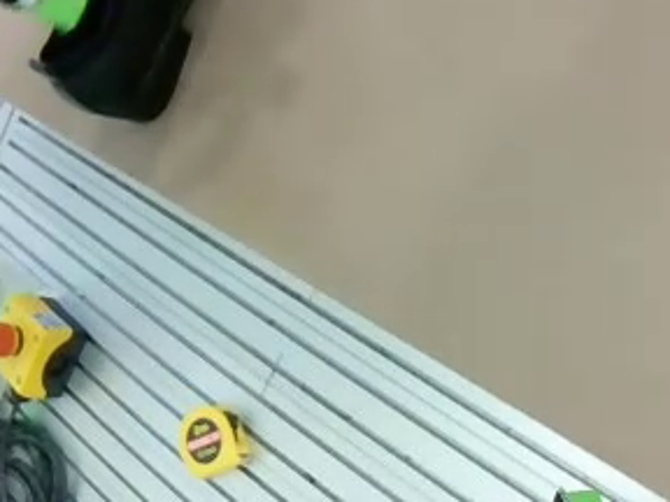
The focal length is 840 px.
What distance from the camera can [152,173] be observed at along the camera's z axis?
23.74 inches

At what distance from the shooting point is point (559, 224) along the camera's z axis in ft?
1.443

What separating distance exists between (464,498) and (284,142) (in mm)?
282

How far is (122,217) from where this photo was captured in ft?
2.657

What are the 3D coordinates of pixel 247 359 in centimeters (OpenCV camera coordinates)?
(-7.3, 9.1, 70.5)

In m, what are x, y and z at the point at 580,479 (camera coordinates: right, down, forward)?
(0.168, 0.154, 0.545)

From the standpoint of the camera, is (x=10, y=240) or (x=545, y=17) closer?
(x=545, y=17)

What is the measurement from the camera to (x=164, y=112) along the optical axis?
0.604m

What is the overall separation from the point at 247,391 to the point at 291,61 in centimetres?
29.2

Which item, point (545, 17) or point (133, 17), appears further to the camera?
point (133, 17)

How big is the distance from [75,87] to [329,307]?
0.862ft

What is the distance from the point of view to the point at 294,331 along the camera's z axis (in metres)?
0.684

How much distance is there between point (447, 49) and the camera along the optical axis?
48.8cm

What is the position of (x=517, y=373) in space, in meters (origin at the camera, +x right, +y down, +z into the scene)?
(0.098, 0.065, 0.441)

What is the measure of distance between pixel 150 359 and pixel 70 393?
0.387ft

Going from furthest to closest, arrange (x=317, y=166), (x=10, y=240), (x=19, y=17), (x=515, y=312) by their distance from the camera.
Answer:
(x=10, y=240), (x=19, y=17), (x=317, y=166), (x=515, y=312)

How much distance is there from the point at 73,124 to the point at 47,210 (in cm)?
24.3

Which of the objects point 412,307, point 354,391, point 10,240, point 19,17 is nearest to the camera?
point 412,307

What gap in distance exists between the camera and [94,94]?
549 millimetres

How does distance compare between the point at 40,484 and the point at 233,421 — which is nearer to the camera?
the point at 233,421

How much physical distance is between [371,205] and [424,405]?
0.186 meters

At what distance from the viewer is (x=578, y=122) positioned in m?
0.440

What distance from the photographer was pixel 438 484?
59.9cm
